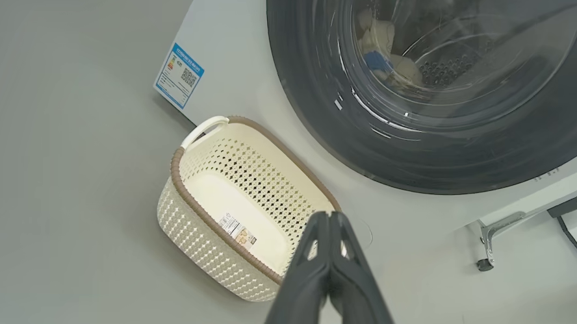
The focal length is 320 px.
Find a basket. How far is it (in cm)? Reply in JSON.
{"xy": [242, 194], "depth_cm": 63.5}
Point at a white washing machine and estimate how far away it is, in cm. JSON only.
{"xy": [471, 77], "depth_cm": 45.8}
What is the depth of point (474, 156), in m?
0.46
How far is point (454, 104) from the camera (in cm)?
48.3
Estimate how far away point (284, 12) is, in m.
0.43
